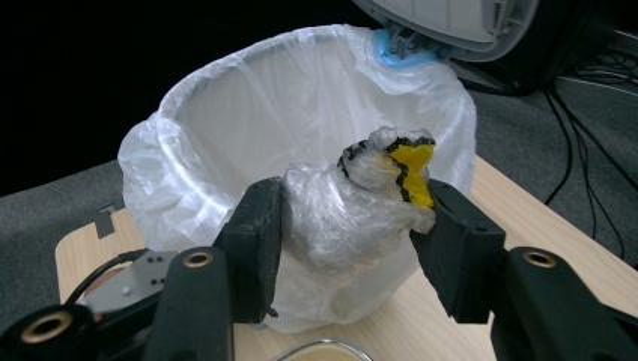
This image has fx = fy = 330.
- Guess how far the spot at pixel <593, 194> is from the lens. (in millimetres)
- around 1200mm
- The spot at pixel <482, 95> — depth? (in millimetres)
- around 1592mm
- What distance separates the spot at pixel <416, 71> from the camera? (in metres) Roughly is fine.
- around 0.25m
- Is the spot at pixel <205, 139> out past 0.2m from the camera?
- yes
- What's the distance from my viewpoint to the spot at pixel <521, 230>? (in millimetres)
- around 429mm
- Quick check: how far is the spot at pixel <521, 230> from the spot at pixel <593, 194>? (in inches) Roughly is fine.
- around 42in
